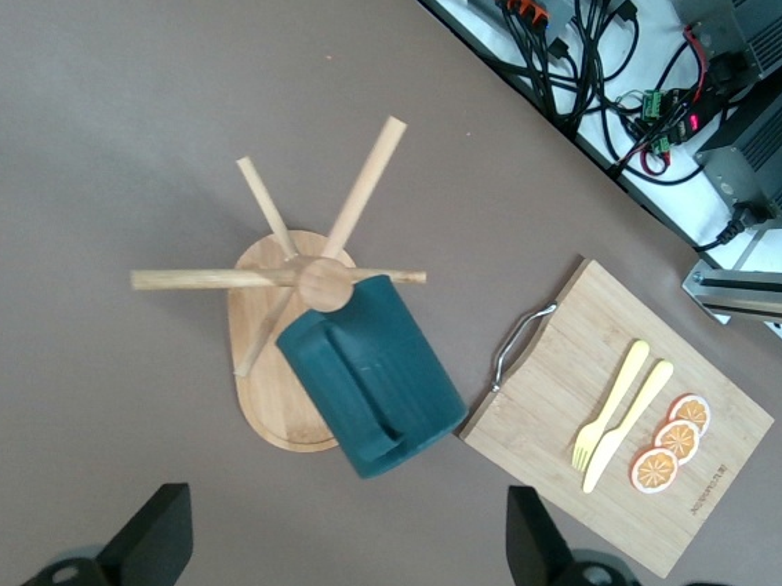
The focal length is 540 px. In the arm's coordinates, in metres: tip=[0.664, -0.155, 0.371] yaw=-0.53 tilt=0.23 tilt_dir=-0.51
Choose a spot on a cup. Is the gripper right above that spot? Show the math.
Cup: pixel (364, 378)
Going straight down, the gripper lands at: (287, 347)
Offset right in the picture ≈ 0.027 m
Offset up in the picture ≈ 0.018 m, ignoring height (the point only appears below the landing spot because of the viewpoint)
Picture right, in the arm's axes = (cos(yaw), sin(yaw)) = (cos(-0.53), sin(-0.53)) = (0.863, -0.506)
Picture up, in the arm's axes = (-sin(yaw), cos(yaw)) = (0.506, 0.863)
Move = offset right * picture right + offset up * picture up = 0.027 * (0.863, -0.506) + 0.018 * (0.506, 0.863) = (0.032, 0.002) m
Target = tip + move = (0.664, -0.155) + (0.032, 0.002) = (0.696, -0.153) m
Length of the move = sqrt(0.032^2 + 0.002^2) = 0.032 m
Lined up (within 0.02 m)? 0.032 >= 0.02, so no
